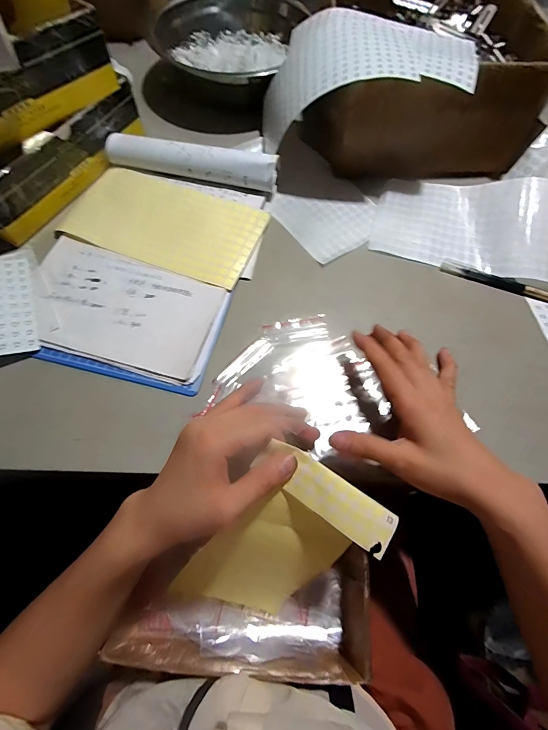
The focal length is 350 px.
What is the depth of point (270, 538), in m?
0.313
